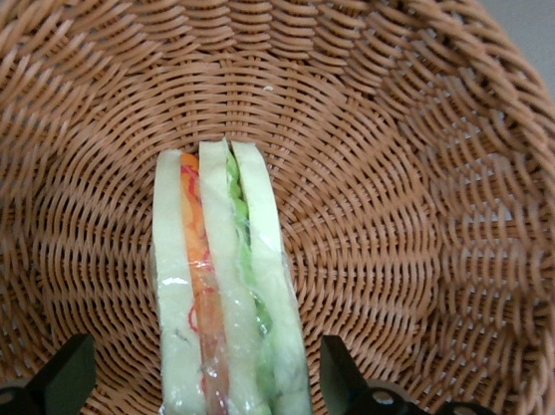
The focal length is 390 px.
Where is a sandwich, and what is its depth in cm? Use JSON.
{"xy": [221, 343], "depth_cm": 12.5}
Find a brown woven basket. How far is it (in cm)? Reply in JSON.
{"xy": [37, 173], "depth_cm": 20.1}
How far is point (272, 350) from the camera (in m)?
0.128
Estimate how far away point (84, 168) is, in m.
0.200
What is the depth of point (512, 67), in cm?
14.6
